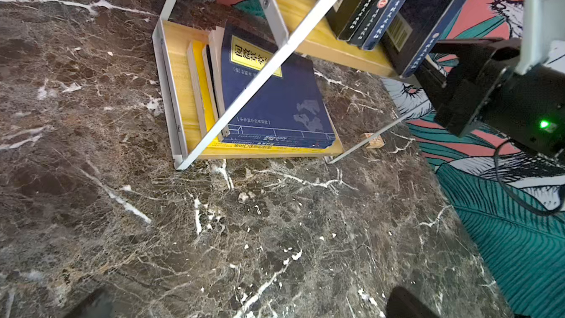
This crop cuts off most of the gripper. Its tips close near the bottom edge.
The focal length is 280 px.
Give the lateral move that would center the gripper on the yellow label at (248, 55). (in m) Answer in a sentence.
The left-right offset of the yellow label at (248, 55) with respect to the end effector is 0.006 m to the right.
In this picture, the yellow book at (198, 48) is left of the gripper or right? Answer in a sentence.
To bring the tool in line with the yellow book at (198, 48), nudge it left.
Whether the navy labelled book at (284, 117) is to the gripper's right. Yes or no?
yes
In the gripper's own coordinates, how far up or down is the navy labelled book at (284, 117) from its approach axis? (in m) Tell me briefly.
The gripper should go 0.052 m down.
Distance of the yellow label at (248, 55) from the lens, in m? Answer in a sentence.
Looking through the camera, the yellow label at (248, 55) is about 0.360 m away.
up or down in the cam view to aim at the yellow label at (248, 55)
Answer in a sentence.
Seen from the hand camera, aiming at the yellow label at (248, 55) calls for a shift up.
